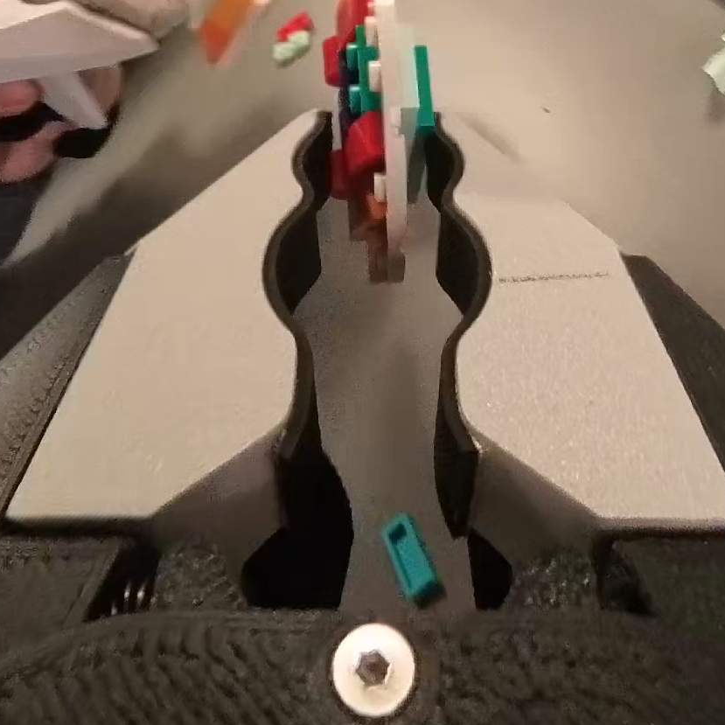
- Is the point at (444,267) further away from the camera than the point at (658,409)? (Y/N)
- Y
- Does the point at (463,383) appear closer to the camera than the point at (236,689) in this picture? (Y/N)
- N
- Would you say the point at (267,530) lies more than 10 cm from where the camera is? (Y/N)
- N
- I want to know how far the point at (463,383) is from the point at (267,530). (in centimetres)
- 2.6 cm
- Estimate the distance between the camera and the point at (156,269). (in centimetres)
- 9.4 cm
- Q: distance between the point at (236,689) and the point at (444,267)? (in centimetres)
- 6.8 cm
- What's the length of the vector from the point at (156,269) to the point at (658,409)? (in centimetres)
- 6.3 cm
